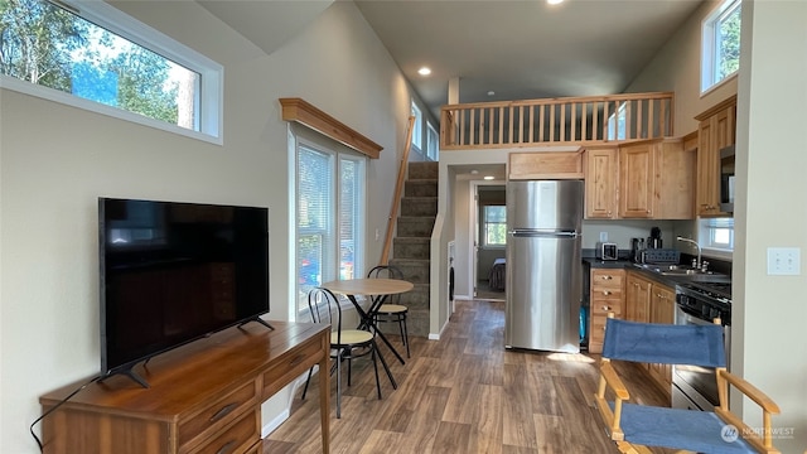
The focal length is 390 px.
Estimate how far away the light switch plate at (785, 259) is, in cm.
163.0
